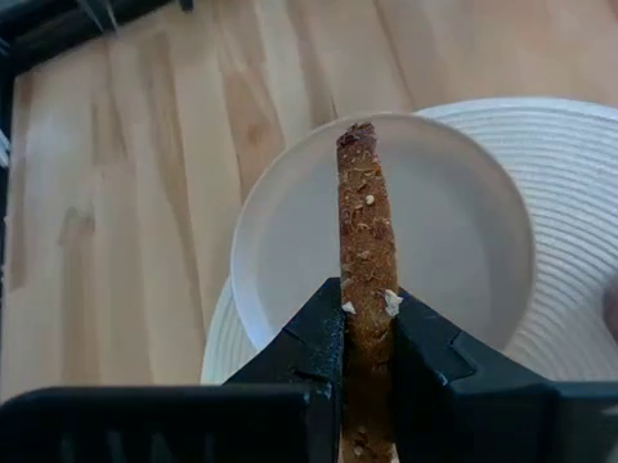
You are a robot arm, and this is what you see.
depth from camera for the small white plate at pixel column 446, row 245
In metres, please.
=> 0.259 m
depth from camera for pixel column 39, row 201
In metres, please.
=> 0.390 m
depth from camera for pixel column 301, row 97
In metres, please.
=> 0.331 m
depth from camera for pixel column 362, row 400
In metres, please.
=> 0.079 m
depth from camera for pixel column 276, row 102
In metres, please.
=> 0.337 m
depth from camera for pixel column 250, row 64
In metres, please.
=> 0.358 m
